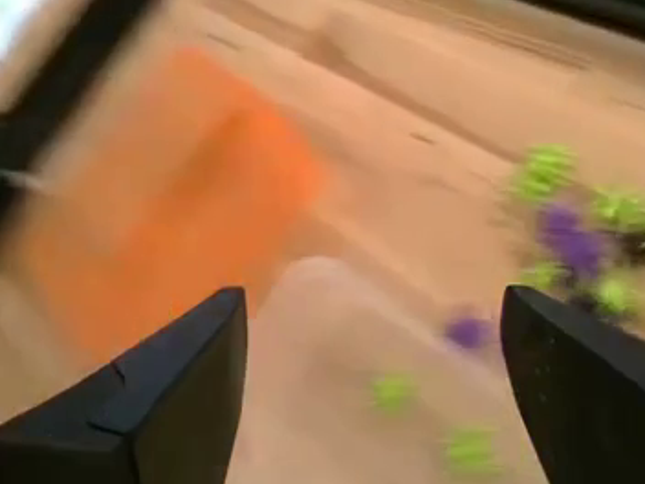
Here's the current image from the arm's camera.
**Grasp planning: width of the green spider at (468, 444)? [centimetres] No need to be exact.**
2 cm.

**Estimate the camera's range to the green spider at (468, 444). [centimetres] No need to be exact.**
29 cm.

